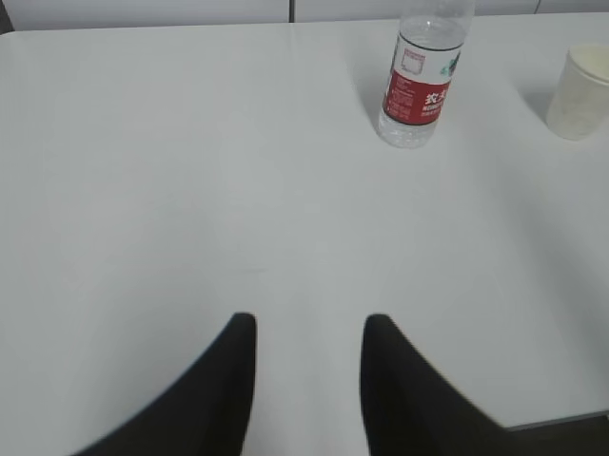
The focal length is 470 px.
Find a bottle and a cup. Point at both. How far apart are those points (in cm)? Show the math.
Bottle: pixel (421, 80), depth: about 44.4 cm
Cup: pixel (580, 90), depth: about 48.4 cm
Offset in the image plane: about 17.3 cm
Depth offset = 48.4 - 44.4 = 4.0 cm
Distance = sqrt(offset in the image plane^2 + depth offset^2) = sqrt(17.3^2 + 4.0^2) = 17.8 cm
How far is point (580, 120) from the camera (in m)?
0.51
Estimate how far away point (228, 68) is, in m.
0.59
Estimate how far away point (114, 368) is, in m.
0.33
